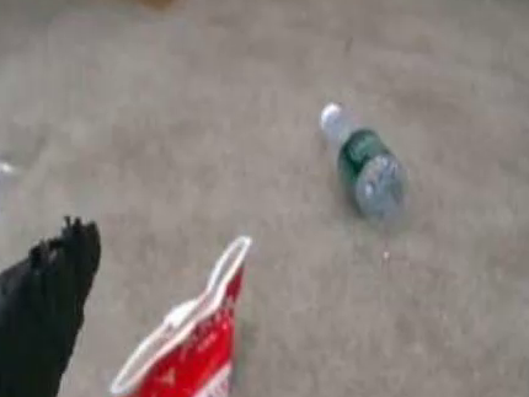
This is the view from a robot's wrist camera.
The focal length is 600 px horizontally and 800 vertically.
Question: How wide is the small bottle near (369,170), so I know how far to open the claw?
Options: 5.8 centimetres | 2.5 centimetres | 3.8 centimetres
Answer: 5.8 centimetres

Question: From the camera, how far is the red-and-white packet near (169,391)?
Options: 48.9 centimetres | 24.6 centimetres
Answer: 48.9 centimetres

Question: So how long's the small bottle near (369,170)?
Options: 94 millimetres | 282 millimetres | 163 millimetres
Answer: 163 millimetres

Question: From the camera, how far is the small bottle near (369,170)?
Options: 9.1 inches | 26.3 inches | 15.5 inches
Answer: 26.3 inches

